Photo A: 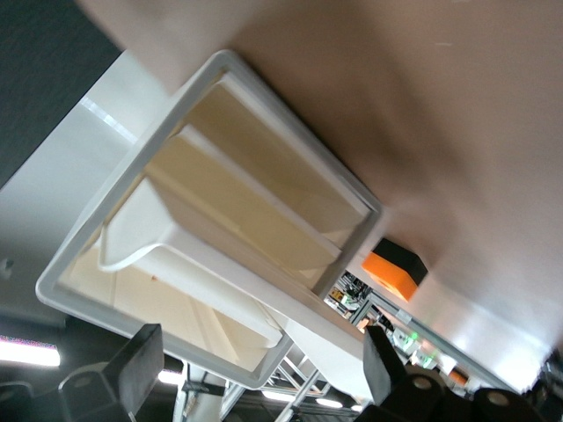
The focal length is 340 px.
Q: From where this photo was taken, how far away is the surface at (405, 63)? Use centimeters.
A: 19.7 cm
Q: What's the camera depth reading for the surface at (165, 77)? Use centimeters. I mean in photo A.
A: 62.0 cm
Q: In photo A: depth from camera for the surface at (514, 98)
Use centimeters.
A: 16.7 cm
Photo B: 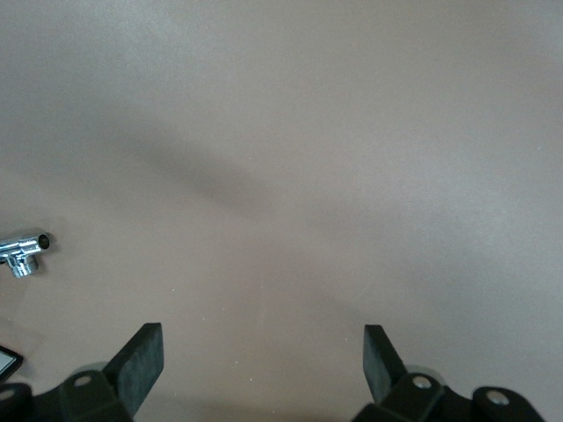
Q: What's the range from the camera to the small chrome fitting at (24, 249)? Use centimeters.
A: 30.8 cm
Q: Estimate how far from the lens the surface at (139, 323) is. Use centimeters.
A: 34.4 cm
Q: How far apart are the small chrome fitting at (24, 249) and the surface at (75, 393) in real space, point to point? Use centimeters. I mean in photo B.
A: 27.5 cm
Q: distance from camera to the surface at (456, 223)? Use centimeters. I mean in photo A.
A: 33.7 cm
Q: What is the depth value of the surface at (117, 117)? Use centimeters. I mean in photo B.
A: 29.7 cm
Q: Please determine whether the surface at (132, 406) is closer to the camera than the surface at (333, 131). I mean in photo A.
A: Yes
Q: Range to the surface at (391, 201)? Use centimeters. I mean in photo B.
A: 31.2 cm
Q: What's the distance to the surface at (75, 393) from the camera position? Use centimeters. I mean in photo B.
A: 9.8 cm
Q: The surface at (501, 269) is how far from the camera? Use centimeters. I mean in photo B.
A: 32.6 cm
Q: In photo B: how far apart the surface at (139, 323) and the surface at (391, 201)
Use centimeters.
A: 27.7 cm
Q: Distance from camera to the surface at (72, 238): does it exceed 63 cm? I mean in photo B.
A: No
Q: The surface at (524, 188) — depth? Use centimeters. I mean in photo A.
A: 22.2 cm
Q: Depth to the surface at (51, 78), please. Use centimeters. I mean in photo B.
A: 28.9 cm
